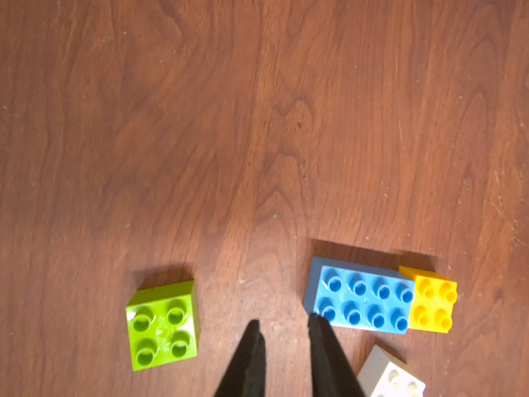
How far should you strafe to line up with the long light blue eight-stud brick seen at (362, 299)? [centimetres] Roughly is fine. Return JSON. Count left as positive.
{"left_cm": -4}
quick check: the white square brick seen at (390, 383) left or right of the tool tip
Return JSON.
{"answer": "right"}
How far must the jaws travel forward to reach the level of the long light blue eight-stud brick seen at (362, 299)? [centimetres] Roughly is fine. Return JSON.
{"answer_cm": 5}
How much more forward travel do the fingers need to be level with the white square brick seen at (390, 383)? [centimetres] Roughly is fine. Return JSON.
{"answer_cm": 3}
